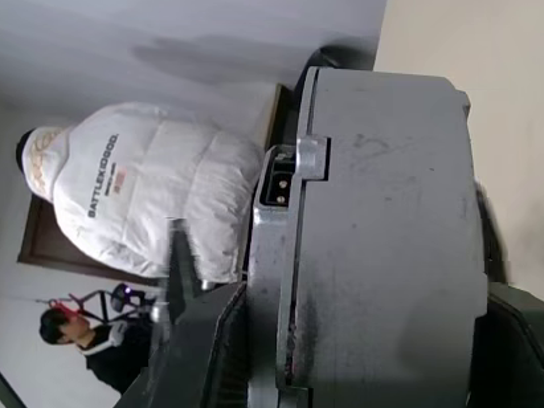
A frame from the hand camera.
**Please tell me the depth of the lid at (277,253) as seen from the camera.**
about 9 cm

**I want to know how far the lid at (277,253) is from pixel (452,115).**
about 4 cm

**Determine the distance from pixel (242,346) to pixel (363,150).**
about 4 cm

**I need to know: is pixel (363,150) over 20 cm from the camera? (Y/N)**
N

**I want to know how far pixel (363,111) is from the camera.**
about 10 cm

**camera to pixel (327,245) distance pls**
about 8 cm

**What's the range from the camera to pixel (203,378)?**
about 7 cm

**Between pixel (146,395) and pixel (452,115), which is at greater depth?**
pixel (452,115)

